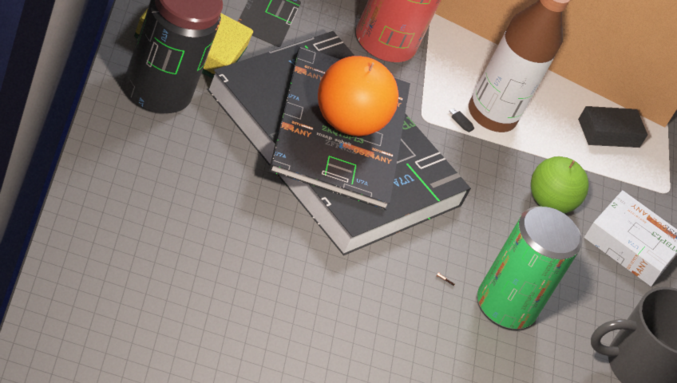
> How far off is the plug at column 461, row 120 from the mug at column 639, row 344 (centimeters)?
35 cm
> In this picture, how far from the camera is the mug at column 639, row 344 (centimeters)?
191 cm
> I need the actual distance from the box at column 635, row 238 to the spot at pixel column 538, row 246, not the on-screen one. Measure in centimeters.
23 cm
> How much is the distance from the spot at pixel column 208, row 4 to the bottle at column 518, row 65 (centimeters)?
36 cm
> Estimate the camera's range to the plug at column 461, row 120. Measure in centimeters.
212 cm
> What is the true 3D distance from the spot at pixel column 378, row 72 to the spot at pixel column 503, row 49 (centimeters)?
18 cm
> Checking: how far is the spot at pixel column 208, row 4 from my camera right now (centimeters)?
192 cm
